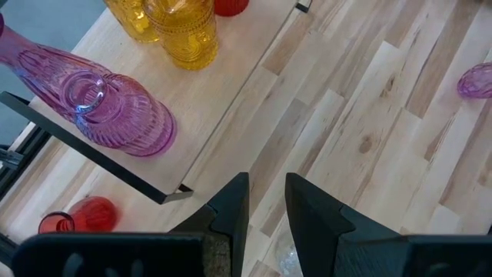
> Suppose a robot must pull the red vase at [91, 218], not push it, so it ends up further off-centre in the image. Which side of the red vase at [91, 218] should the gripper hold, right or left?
left
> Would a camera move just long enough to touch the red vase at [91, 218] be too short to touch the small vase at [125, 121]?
no
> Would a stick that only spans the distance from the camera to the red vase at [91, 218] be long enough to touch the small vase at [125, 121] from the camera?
yes
